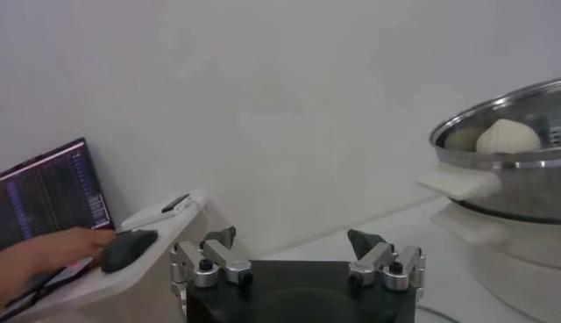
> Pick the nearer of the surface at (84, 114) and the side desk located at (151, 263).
the side desk located at (151, 263)
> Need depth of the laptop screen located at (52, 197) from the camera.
0.729 meters
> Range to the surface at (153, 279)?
0.801 meters
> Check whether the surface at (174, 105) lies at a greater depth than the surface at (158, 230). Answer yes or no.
yes
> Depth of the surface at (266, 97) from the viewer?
0.671 meters
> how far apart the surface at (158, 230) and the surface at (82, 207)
0.281 meters
